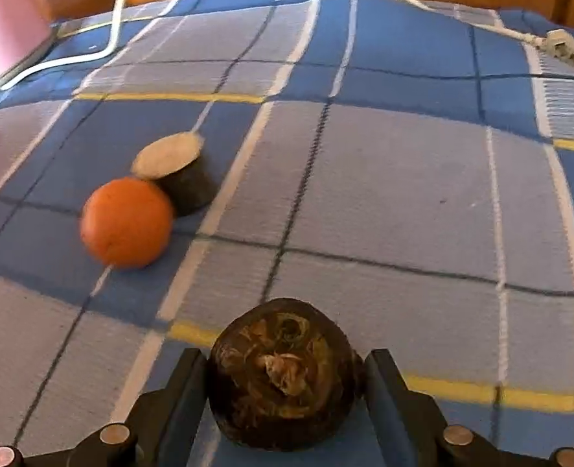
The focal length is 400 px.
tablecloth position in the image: column 424, row 200
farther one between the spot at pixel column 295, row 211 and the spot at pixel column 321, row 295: spot at pixel column 295, row 211
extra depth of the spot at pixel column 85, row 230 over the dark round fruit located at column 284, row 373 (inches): 1.9
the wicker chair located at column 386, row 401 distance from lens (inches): No wicker chair in this image.
